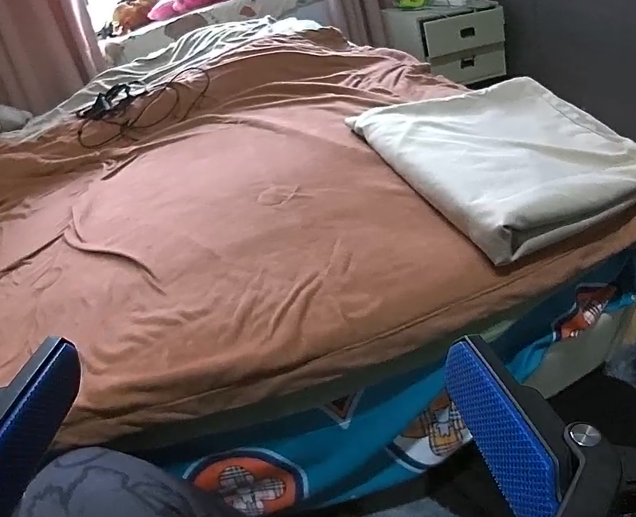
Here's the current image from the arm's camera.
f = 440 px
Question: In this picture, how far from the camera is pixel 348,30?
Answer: 179.9 centimeters

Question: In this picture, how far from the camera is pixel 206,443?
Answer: 49.4 centimeters

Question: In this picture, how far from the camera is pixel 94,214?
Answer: 75.7 centimeters

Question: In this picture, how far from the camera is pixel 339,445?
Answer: 52.5 centimeters

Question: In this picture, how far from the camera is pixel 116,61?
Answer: 169.5 centimeters

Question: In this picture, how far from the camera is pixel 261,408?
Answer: 46.5 centimeters

